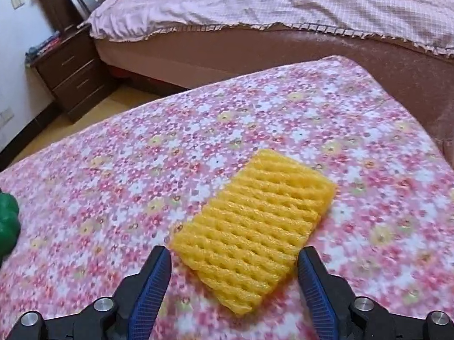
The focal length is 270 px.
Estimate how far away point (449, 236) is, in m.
0.108
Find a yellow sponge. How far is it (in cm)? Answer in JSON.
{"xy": [243, 242], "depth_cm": 12.2}
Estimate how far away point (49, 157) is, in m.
0.253
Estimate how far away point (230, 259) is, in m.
0.119
